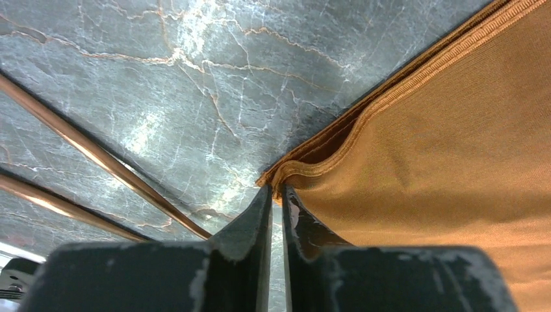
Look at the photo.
Q1. Say whether the cloth at (423, 172) appears up or down from the slender copper utensil at (47, 116) in the image.
A1. down

Q2. in this photo, which way does the slender copper utensil at (47, 116) have to slide to end up at the cloth at (423, 172): right or left?
A2. right

Q3. Is it true that advancing the gripper 0.008 meters would make its fingertips undershoot the slender copper utensil at (47, 116)? Yes or no?
A3. yes

